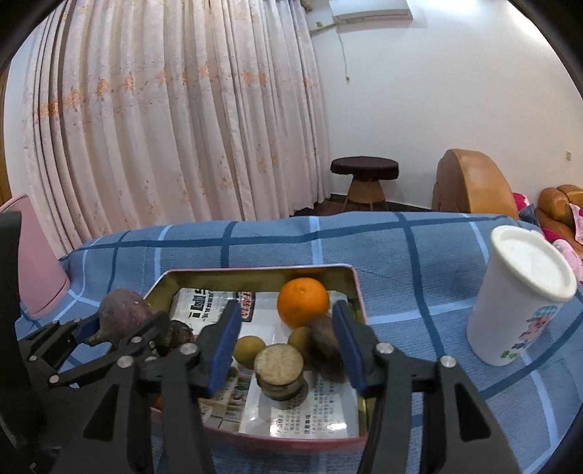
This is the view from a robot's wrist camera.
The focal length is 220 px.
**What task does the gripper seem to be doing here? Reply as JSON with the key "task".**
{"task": "picking up or placing items in the container"}

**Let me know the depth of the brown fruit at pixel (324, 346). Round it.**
Approx. 14 centimetres

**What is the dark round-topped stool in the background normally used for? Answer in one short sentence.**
It is normally used for sitting on.

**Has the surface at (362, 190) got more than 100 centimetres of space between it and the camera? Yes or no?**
Yes

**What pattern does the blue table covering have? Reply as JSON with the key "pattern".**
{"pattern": "plaid"}

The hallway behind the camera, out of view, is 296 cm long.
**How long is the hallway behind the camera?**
296 cm long

